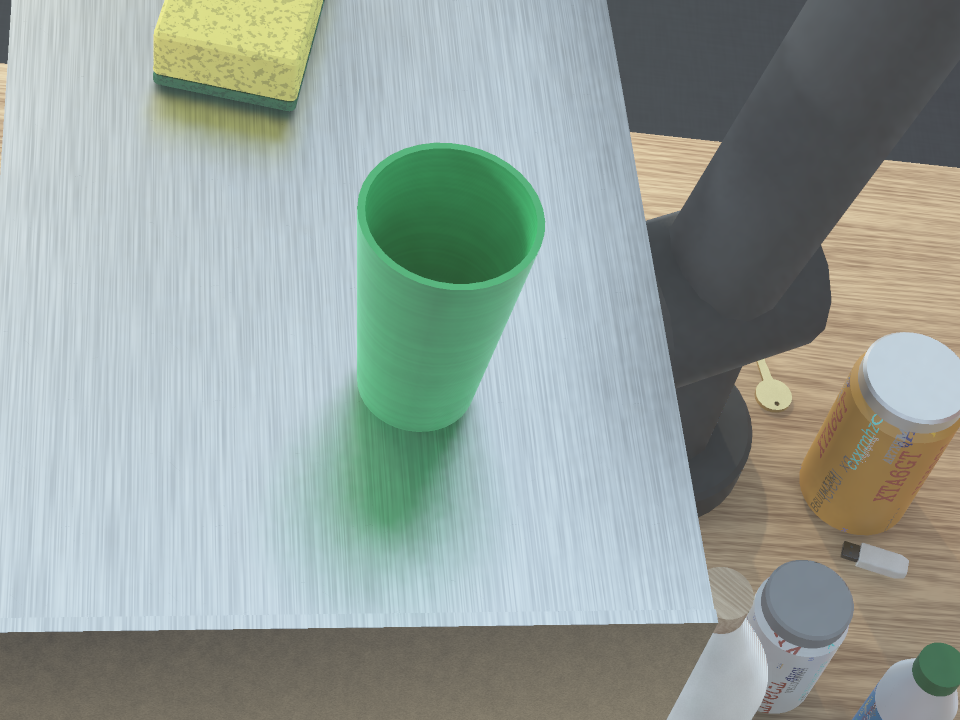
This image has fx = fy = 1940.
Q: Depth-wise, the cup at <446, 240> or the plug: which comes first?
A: the cup
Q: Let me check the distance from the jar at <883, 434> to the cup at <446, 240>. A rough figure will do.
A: 0.6 meters
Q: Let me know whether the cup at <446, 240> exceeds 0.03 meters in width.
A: yep
